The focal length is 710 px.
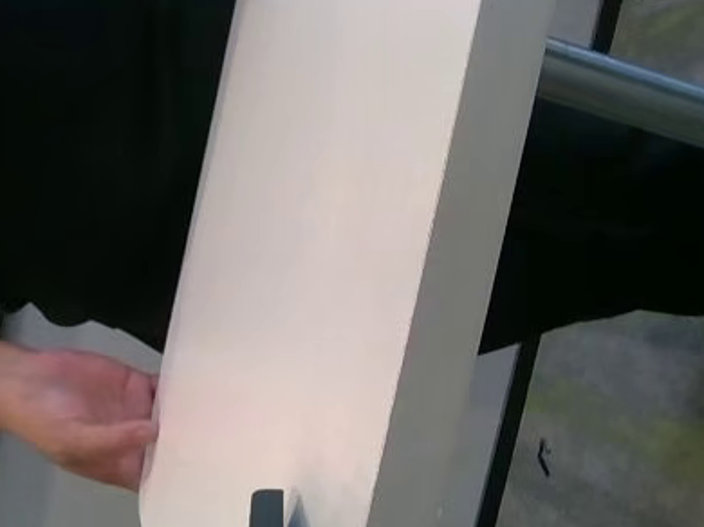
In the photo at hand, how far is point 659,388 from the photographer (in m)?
1.12

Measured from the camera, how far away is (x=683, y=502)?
102.3cm

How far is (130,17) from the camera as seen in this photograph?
0.55 metres

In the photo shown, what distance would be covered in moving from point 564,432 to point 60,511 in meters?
0.91

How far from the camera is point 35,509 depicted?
1.13m

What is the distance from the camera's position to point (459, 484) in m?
1.44

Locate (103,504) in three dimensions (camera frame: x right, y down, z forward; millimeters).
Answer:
(-434, 421, 1173)

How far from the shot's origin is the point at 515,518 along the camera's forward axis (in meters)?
1.36

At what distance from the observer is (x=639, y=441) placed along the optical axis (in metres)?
1.13

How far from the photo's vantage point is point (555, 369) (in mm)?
1358

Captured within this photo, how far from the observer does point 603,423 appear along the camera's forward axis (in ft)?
3.96

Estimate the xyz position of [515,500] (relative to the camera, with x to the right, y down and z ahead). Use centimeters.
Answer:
(31.8, 46.3, 137.1)

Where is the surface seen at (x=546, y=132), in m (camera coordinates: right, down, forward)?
(0.163, -0.109, 0.630)
